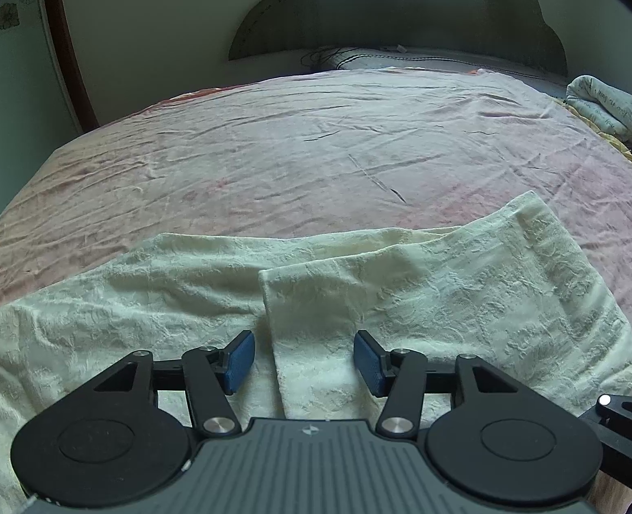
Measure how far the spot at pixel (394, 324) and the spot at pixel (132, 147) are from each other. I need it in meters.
Roughly 0.456 metres in a straight line.
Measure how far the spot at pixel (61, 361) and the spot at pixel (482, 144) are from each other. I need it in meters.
Roughly 0.489 metres in a straight line.
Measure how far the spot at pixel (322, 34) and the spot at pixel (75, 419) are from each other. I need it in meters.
Roughly 1.447 metres in a straight line.
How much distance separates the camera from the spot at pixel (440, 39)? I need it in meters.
The spot at pixel (440, 39) sits about 1.133 metres away.
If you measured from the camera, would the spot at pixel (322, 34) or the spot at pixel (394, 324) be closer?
Closer: the spot at pixel (394, 324)
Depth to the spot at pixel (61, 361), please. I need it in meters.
0.144 metres.
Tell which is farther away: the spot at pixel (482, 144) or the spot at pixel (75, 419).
The spot at pixel (482, 144) is farther.
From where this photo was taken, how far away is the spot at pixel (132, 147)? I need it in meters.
It's roughly 0.392 metres from the lens.
